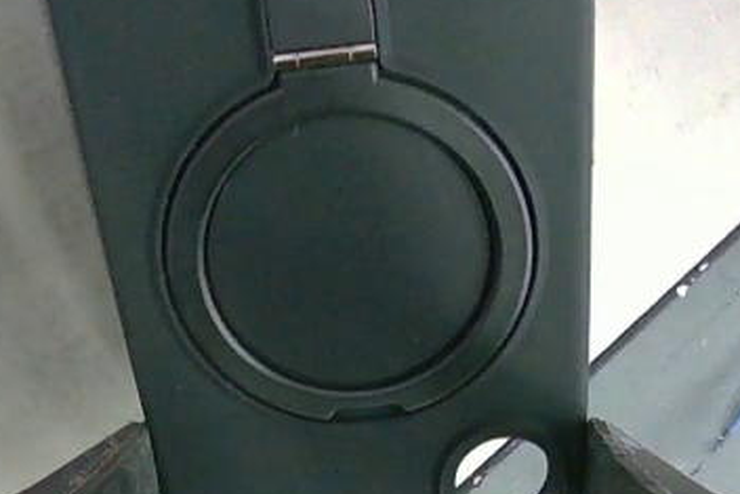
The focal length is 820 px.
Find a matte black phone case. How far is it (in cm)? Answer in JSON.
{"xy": [324, 34], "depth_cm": 11.2}
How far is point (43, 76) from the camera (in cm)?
16.0
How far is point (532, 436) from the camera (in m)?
0.141
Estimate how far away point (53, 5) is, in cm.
10.8
